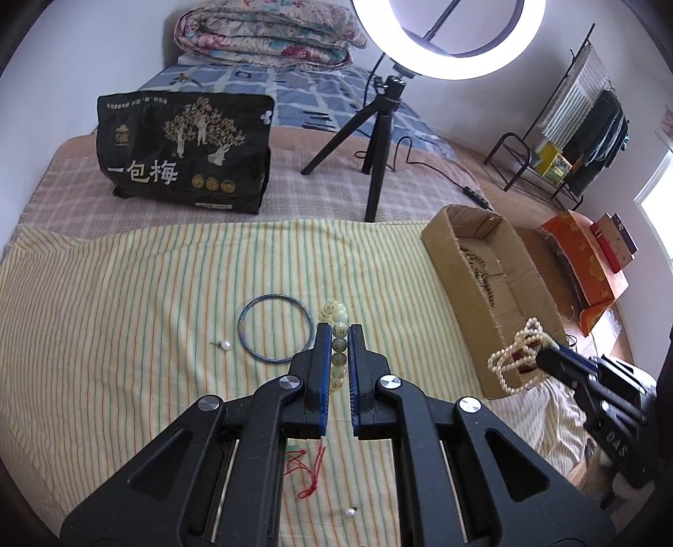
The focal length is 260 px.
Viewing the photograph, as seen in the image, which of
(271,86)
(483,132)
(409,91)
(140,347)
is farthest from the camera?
(483,132)

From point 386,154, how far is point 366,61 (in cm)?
138.5

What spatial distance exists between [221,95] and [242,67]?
788mm

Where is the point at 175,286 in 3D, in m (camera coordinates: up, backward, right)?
(-0.021, -0.220, -0.160)

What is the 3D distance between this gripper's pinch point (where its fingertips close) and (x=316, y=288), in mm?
142

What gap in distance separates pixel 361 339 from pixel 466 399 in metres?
0.052

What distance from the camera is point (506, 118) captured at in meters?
1.534

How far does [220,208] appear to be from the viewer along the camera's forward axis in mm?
295

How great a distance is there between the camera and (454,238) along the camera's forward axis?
11.36 inches

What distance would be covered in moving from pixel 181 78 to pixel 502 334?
1.054 m

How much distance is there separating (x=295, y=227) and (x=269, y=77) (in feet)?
2.283

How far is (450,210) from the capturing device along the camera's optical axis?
0.336 m

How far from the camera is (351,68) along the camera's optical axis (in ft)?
3.589

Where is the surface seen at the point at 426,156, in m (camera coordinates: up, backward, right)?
(0.261, -0.558, 0.213)

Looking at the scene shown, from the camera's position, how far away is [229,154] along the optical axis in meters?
0.238

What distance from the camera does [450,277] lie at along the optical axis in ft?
1.001

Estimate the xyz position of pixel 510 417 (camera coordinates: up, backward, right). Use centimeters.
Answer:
(-19.7, -23.7, 22.4)

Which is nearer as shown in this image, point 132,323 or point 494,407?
point 132,323

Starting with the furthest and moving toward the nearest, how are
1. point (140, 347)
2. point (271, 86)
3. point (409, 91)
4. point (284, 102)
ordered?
point (409, 91)
point (271, 86)
point (284, 102)
point (140, 347)

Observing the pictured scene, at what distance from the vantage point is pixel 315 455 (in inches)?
6.92

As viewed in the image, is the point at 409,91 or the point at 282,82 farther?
the point at 409,91

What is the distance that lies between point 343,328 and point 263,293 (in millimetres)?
141

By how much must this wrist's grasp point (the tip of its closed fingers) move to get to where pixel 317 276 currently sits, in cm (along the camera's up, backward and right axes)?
(2.3, -14.8, -2.1)

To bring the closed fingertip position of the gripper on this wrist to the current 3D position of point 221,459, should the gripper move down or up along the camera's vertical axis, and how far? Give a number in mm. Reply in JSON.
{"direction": "down", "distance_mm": 22}

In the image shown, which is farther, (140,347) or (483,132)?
(483,132)

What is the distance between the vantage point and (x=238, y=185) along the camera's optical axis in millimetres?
263

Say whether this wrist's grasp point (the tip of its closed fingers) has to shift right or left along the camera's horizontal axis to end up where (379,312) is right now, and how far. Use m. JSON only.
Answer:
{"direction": "right", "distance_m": 0.046}
